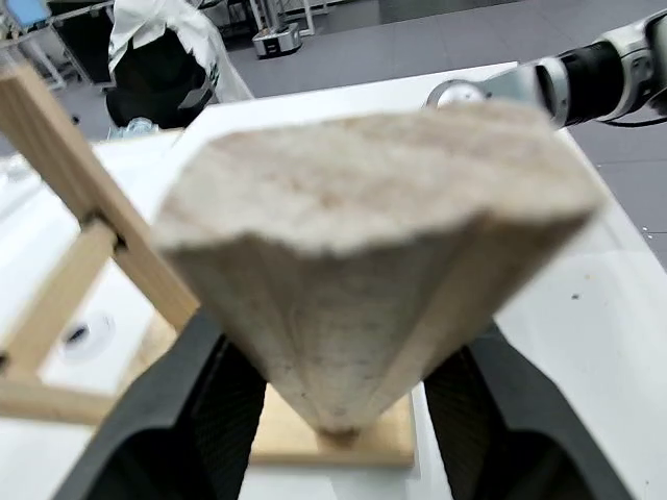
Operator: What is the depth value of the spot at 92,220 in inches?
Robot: 7.4 inches
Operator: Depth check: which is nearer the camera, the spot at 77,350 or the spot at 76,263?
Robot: the spot at 76,263
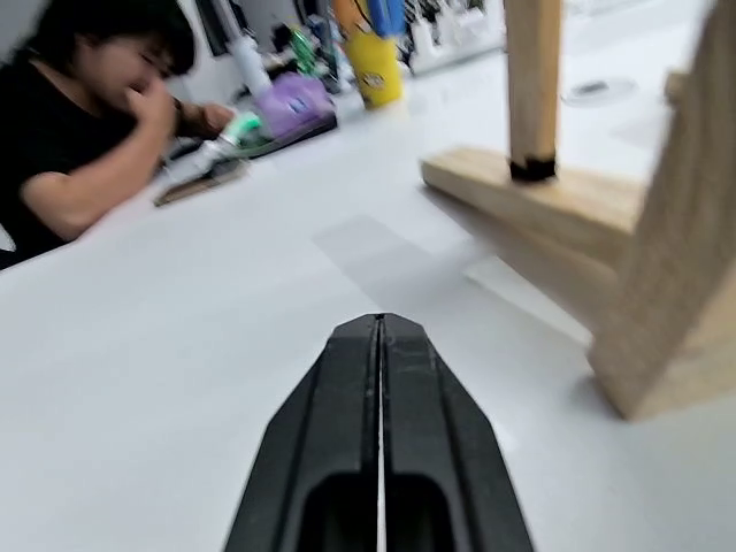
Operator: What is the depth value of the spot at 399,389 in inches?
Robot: 2.6 inches
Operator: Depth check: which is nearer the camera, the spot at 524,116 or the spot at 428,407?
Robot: the spot at 428,407
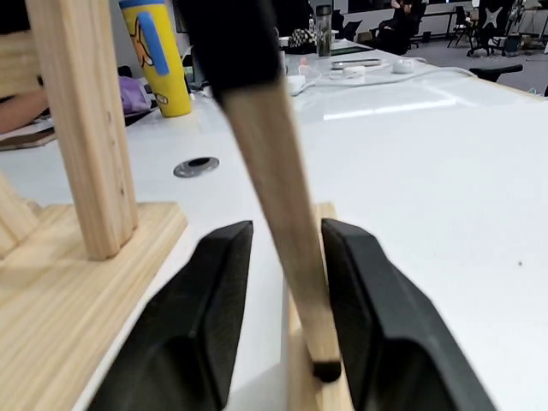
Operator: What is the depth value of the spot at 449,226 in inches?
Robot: 7.6 inches
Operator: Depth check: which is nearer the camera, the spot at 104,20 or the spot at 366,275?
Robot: the spot at 366,275
